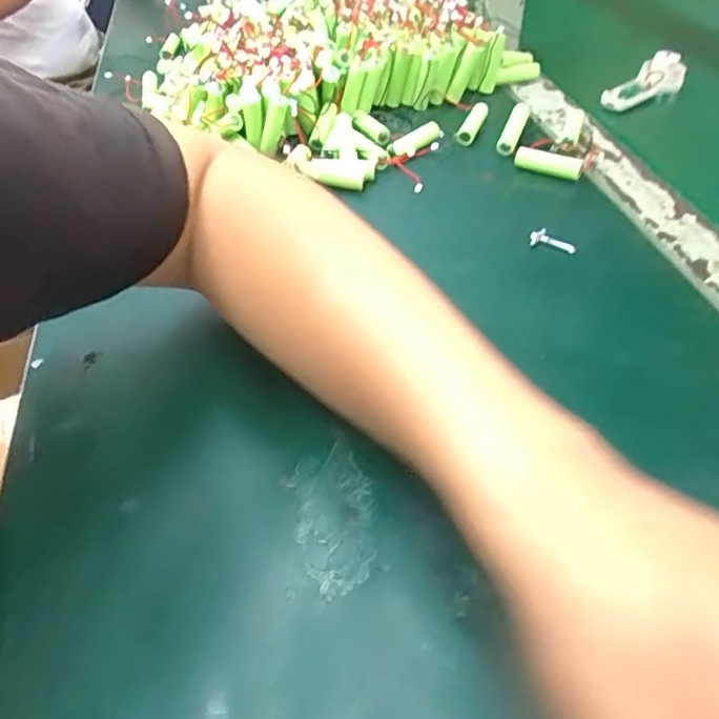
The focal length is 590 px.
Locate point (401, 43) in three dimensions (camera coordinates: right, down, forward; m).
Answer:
(0.038, -0.286, 0.534)

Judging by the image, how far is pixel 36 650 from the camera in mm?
236

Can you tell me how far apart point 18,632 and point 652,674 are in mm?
236

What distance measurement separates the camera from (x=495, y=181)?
1.540 feet

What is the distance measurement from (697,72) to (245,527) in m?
0.899

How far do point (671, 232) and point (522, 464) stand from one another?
0.999ft

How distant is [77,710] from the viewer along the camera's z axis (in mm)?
223

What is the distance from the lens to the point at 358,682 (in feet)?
0.731

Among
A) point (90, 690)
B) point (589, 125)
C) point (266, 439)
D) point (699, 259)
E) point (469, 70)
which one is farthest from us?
point (469, 70)

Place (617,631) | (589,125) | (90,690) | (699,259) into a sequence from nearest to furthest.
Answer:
(617,631)
(90,690)
(699,259)
(589,125)

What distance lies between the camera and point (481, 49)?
20.85 inches

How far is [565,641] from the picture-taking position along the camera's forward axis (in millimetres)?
155

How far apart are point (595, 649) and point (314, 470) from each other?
0.156 meters

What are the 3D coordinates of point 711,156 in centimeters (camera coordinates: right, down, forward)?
(58.4, -33.8, 97.8)

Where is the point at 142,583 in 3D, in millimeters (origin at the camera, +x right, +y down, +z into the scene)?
(-91, 94, 247)

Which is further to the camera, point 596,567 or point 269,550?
point 269,550

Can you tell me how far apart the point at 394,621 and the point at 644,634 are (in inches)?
4.35

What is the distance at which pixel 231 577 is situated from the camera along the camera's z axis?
9.71 inches

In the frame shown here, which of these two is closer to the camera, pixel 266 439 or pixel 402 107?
pixel 266 439

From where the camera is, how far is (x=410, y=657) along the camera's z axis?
0.742 ft

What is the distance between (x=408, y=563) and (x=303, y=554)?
1.77 inches

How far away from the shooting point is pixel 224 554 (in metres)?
0.254
